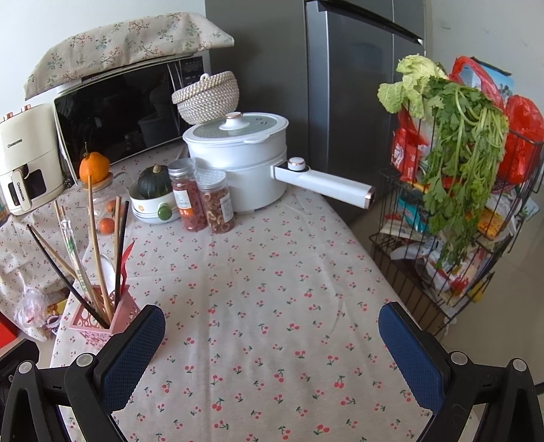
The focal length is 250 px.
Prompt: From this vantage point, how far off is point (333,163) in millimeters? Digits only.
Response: 731

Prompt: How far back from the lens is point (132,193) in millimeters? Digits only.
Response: 535

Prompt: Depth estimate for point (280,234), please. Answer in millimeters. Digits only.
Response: 514

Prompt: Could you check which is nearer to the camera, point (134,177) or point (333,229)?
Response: point (333,229)

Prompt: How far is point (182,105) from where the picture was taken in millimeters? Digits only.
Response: 542

